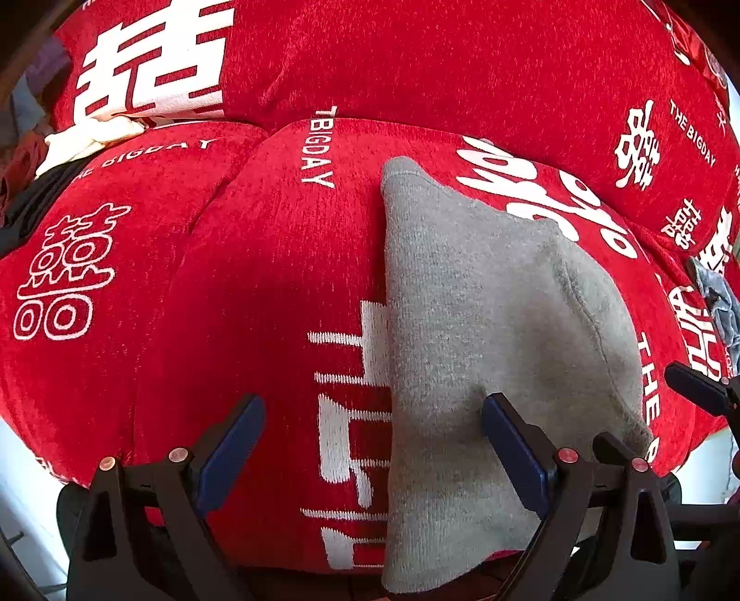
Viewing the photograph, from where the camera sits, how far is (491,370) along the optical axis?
0.421ft

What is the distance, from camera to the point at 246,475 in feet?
0.468

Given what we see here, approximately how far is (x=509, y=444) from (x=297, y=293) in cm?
15.7

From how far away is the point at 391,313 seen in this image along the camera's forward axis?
149 mm

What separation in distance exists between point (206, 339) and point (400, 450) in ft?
0.480

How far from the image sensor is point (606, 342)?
0.156 m

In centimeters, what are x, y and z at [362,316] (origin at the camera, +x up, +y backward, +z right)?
(-0.1, -18.6, -0.6)

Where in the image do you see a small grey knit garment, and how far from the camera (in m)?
(486, 333), 0.136 m

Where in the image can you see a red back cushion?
(416,60)

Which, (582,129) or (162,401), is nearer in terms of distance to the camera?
(162,401)

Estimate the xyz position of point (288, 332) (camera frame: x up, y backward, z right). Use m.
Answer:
(-0.011, -0.177, -0.054)

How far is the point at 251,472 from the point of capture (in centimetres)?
14.4

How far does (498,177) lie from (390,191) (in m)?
0.234

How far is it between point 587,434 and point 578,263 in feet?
0.454

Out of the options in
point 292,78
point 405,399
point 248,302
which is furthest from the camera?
point 292,78

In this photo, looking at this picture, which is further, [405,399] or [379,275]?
[379,275]

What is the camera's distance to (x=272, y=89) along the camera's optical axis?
0.301 meters

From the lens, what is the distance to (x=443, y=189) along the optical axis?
0.200 metres

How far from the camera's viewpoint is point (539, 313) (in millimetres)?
159
